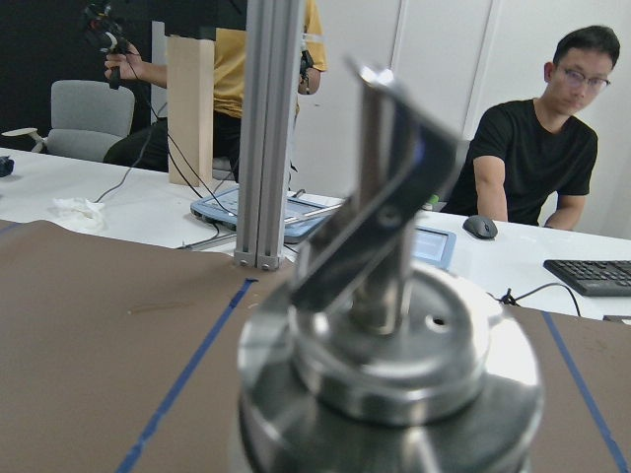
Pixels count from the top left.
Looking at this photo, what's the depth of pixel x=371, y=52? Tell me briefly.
About 235.0 cm.
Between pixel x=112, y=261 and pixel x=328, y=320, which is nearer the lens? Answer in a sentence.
Pretty sure it's pixel x=328, y=320.
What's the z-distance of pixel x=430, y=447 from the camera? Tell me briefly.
Looks like 13.2 cm.
